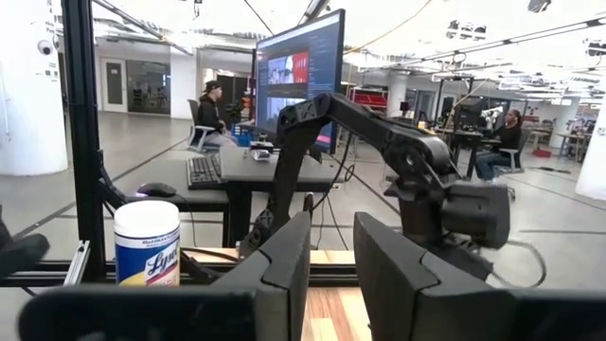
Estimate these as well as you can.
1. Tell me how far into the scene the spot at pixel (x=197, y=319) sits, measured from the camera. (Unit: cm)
4
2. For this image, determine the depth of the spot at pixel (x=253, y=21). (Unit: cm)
513
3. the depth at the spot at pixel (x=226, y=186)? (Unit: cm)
108
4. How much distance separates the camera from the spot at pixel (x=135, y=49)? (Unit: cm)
516
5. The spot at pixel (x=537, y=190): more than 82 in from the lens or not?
Yes
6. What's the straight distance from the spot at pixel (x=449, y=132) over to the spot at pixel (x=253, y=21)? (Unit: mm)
3606
